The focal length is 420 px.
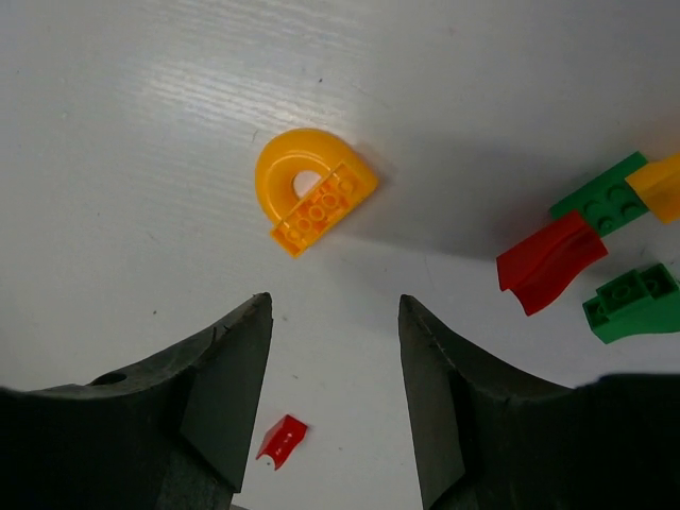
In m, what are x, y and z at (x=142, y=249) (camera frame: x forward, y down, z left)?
(0.205, -0.002, 0.101)

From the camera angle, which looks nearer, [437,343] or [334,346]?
[437,343]

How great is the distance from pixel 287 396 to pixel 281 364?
0.091 feet

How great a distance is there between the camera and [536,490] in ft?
0.154

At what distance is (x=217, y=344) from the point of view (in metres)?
0.097

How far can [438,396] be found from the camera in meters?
0.081

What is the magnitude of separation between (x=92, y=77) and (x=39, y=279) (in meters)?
0.138

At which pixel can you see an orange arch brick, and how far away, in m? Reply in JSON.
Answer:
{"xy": [319, 213], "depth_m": 0.161}

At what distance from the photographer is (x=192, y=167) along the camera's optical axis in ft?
0.564

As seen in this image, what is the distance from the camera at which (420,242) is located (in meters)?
0.169

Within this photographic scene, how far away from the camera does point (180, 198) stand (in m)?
0.182

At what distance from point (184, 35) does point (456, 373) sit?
0.140 metres

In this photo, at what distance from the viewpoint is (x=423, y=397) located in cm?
9.8

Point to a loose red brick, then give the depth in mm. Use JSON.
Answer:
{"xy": [547, 271], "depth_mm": 141}

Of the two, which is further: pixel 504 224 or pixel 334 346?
pixel 334 346

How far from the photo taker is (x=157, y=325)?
0.237m

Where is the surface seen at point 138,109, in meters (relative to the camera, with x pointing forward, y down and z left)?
(0.163, -0.056, 0.082)

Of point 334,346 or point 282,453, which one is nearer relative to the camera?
point 334,346

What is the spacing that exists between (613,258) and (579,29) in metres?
0.082
